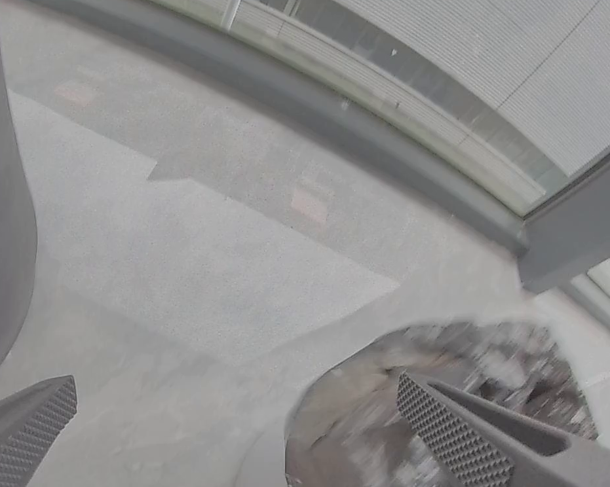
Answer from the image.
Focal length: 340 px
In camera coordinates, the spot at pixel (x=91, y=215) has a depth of 12.6 in.
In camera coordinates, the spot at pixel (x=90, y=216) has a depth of 12.5 in.
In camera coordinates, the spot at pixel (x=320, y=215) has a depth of 19.3 in.
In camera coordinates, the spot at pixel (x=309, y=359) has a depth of 15.0 in.
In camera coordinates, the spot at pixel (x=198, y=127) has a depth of 17.8 in.
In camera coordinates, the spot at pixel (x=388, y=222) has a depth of 22.0 in.
